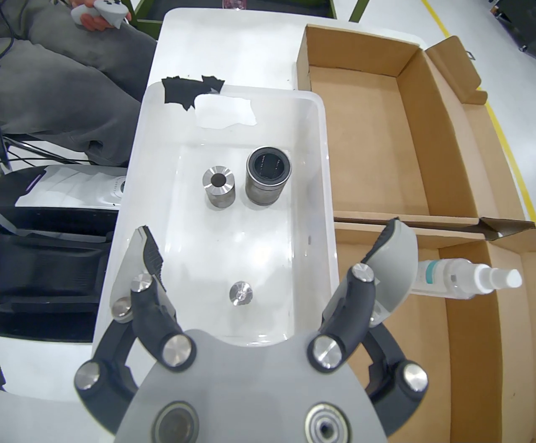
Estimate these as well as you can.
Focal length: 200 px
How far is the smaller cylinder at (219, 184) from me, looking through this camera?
The depth is 0.249 metres.

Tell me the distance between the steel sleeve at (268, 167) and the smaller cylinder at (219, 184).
About 0.064 metres.

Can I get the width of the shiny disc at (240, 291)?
Maybe 0.025 metres.

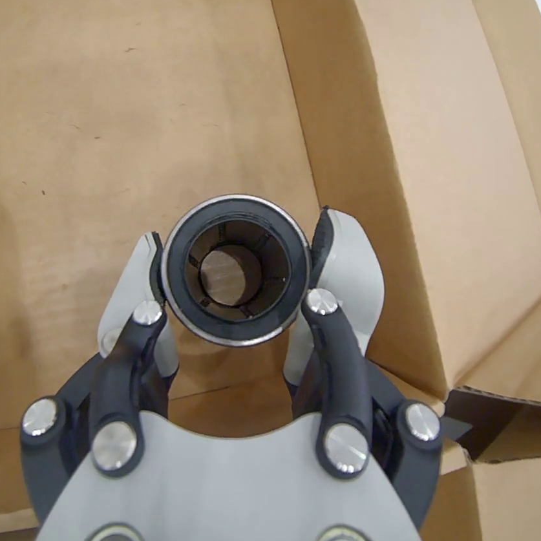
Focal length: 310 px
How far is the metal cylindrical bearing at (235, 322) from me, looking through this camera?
The depth is 0.101 metres.

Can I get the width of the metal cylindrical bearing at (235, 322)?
Maybe 0.049 metres.

